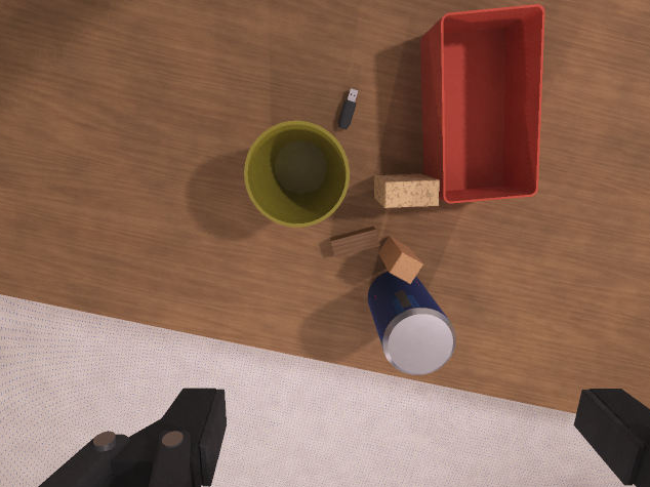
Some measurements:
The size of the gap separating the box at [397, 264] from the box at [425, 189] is 1.7 inches.
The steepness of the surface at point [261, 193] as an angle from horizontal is 83 deg.
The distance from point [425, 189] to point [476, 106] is 5.0 inches.
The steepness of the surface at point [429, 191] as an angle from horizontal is 0 deg.
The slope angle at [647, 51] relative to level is 0 deg.
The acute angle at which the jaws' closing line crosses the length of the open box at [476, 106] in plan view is 84 deg.
